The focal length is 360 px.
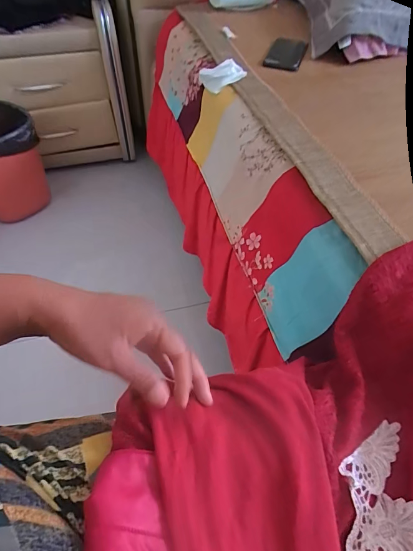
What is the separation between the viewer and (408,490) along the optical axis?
0.306m

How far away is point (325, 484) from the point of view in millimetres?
274

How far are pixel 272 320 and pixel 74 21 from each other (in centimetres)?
128.6

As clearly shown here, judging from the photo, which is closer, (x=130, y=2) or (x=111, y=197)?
(x=130, y=2)

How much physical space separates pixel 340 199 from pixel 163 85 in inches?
30.45

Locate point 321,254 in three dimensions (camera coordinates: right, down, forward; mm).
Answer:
(147, -27, 465)

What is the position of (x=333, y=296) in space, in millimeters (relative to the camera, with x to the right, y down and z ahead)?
(159, 27, 453)

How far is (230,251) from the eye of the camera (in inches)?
25.09

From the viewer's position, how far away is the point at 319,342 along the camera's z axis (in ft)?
1.498

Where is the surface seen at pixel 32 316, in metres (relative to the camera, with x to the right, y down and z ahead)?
(-0.134, 0.032, 0.275)

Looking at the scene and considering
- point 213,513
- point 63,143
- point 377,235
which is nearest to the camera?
point 213,513

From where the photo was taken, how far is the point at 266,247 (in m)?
0.552

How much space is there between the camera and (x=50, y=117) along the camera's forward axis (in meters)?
1.330

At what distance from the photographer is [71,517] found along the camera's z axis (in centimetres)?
26.6

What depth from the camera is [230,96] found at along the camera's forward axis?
688mm

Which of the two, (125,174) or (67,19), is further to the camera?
(125,174)

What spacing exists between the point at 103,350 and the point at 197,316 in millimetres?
694

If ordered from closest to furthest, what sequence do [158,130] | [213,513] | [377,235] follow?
[213,513], [377,235], [158,130]

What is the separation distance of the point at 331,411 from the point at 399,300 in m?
0.133

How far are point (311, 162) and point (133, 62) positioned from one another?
0.946m

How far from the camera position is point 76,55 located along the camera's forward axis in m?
1.221

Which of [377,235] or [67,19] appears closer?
[377,235]

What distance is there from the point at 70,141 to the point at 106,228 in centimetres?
42.6
